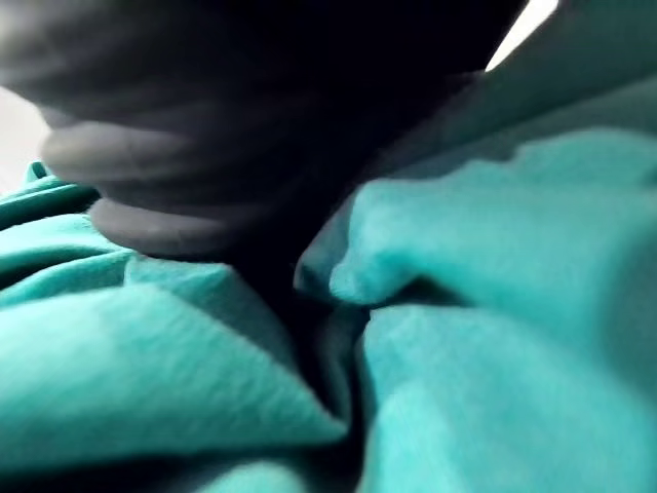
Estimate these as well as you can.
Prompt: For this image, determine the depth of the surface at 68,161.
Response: About 7 cm

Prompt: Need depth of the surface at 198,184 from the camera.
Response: About 7 cm

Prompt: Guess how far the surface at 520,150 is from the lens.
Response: About 5 cm

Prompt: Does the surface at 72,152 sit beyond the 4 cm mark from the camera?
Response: Yep

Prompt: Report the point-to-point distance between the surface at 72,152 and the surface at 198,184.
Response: About 3 cm

